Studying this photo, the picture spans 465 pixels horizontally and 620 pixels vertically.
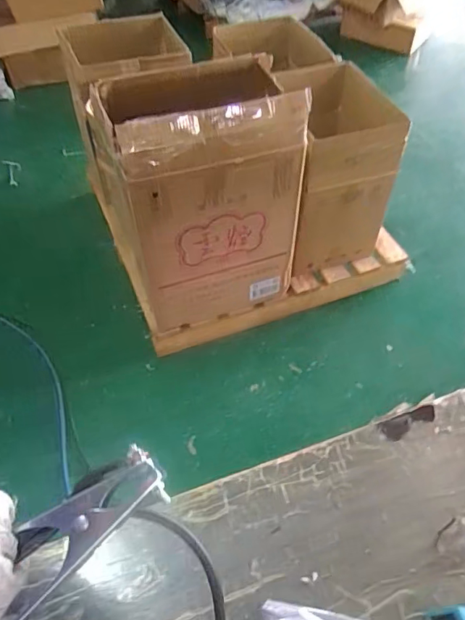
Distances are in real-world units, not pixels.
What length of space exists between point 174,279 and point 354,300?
73.8 cm

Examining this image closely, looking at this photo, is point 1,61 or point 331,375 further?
point 1,61

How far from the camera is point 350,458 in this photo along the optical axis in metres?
0.618

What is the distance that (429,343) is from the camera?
1602 mm

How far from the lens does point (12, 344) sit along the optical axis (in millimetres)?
1718

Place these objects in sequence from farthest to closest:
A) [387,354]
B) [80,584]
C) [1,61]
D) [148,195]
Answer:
1. [1,61]
2. [387,354]
3. [148,195]
4. [80,584]

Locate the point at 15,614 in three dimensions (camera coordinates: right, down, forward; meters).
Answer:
(-0.224, 0.320, 0.501)

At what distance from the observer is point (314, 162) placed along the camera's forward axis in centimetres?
136.6

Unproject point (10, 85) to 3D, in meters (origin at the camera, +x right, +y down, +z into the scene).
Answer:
(-1.022, -1.032, 2.363)

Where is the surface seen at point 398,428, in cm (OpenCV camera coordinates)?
(23.0, 16.5, 64.6)

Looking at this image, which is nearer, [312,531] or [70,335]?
[312,531]

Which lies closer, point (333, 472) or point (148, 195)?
point (333, 472)

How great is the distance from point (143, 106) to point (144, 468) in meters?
1.164

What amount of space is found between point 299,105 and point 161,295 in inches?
24.39

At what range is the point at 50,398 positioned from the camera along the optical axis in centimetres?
156.7

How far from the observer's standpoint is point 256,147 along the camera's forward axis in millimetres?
1169

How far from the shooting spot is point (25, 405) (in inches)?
60.68

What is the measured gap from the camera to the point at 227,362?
1.583m

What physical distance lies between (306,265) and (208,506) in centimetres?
118.3

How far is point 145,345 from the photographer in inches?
64.51

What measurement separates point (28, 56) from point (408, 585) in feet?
8.194

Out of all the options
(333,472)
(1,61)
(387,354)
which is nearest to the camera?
(333,472)

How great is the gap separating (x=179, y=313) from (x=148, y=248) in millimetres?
277
